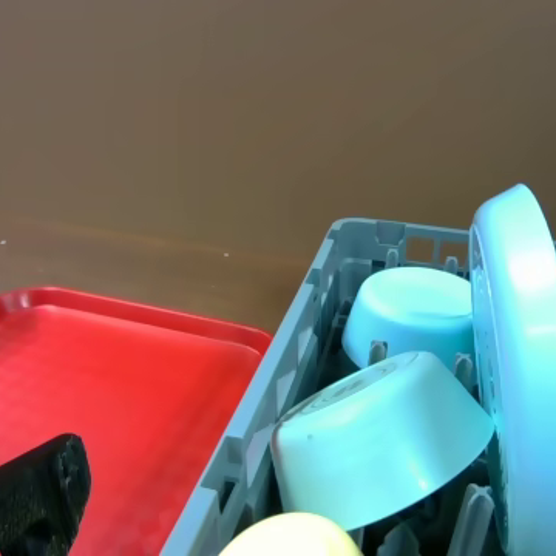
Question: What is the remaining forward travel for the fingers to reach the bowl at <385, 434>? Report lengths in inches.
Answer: about 3.6 inches

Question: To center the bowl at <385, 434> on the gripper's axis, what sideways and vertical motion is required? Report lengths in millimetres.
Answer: right by 24 millimetres, down by 77 millimetres

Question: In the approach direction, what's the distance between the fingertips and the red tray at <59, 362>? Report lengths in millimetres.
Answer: about 276 millimetres

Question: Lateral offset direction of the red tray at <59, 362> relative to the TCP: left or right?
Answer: left

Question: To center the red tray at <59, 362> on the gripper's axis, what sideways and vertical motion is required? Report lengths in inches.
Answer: left by 8.9 inches, down by 6.6 inches

